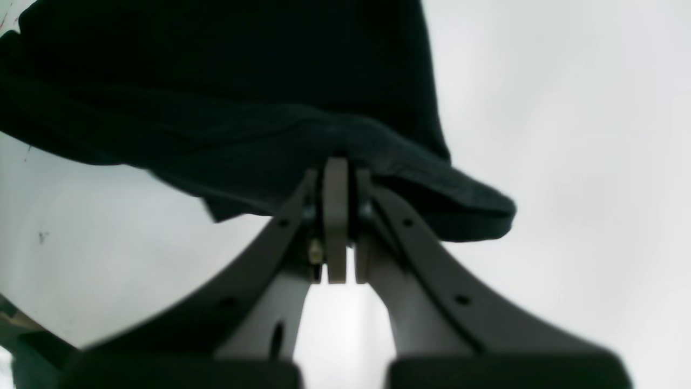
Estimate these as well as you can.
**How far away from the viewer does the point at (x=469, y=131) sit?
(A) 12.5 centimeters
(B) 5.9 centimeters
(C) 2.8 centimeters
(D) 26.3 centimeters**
(D) 26.3 centimeters

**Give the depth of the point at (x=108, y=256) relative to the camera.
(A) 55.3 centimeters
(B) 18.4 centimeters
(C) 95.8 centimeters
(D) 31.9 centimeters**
(D) 31.9 centimeters

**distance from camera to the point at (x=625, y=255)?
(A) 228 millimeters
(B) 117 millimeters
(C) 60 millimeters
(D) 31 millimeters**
(A) 228 millimeters

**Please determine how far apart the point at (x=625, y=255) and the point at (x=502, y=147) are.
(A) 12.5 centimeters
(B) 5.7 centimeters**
(A) 12.5 centimeters

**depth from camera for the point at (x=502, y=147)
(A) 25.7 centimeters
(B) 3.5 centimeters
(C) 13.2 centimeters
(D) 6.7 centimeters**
(A) 25.7 centimeters

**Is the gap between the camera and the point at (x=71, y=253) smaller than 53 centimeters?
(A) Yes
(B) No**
(A) Yes

